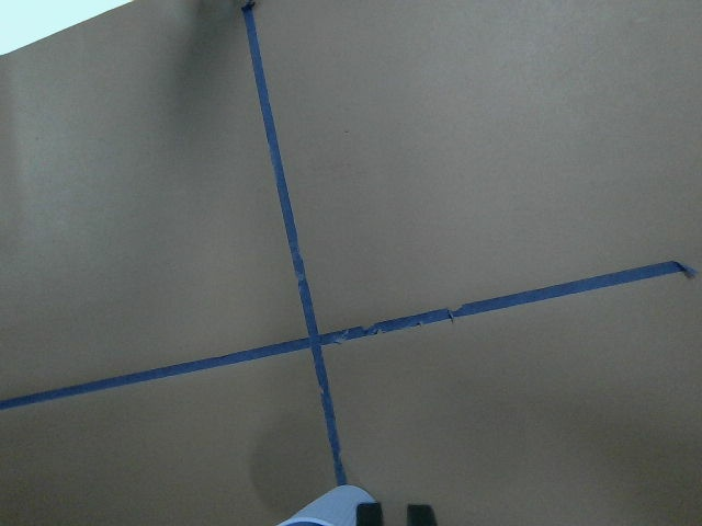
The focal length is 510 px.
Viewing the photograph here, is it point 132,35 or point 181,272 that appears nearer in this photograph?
point 181,272

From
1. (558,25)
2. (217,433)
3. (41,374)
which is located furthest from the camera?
(41,374)

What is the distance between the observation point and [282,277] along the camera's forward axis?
19.00 inches

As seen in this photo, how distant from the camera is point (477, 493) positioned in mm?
422

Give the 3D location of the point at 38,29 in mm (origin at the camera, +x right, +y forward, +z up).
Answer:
(-364, 585, 270)

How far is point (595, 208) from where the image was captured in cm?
41.7

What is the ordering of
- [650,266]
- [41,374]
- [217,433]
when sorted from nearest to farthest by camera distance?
[650,266] < [217,433] < [41,374]

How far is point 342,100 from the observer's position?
481 millimetres

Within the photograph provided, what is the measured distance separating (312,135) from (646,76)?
0.953ft

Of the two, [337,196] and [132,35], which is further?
[132,35]

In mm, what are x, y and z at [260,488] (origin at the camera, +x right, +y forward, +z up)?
(-85, 471, -211)

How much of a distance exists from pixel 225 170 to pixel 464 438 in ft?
1.106

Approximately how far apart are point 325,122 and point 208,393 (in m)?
0.286

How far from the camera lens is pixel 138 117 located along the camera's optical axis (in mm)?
540

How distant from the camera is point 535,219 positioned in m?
0.428

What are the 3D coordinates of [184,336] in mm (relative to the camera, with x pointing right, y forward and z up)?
(-167, 504, -75)

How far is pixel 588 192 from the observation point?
1.374 ft

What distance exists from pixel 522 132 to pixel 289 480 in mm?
375

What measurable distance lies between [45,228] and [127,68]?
198mm

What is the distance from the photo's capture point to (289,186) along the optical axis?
489 mm

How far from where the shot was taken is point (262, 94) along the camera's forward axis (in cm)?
50.3

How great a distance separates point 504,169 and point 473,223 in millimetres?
53

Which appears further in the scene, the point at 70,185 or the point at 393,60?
the point at 70,185
